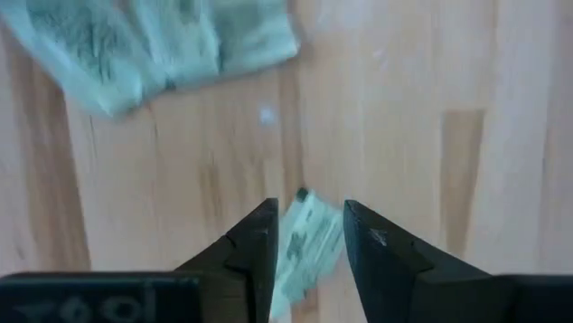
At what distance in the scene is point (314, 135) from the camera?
142 mm

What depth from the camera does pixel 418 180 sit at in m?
0.161

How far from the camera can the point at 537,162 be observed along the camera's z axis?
184mm

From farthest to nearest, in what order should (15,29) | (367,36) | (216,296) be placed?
(367,36) > (15,29) > (216,296)

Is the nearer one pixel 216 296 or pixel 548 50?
pixel 216 296

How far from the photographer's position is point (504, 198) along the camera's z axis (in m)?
0.180

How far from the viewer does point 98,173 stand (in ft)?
0.389

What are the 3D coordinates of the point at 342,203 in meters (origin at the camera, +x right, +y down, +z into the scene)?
(0.029, 0.021, 0.150)

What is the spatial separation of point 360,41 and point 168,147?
102mm

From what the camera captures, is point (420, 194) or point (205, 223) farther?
point (420, 194)

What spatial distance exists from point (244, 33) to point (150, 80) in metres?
0.043

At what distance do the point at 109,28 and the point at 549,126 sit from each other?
24.6 centimetres

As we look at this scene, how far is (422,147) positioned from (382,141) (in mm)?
26

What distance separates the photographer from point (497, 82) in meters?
0.168

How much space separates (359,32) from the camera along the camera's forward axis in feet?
0.466

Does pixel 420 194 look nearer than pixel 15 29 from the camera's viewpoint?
No

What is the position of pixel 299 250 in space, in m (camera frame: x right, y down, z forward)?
(0.007, 0.044, 0.145)

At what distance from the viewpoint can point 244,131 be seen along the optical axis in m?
0.132

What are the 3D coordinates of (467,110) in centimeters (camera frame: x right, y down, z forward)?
(10.3, -2.9, 16.5)

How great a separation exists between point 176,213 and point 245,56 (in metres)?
0.074

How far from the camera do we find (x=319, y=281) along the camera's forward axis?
15.1 centimetres

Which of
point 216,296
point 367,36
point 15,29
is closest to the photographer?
point 216,296

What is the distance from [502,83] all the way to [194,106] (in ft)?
0.570
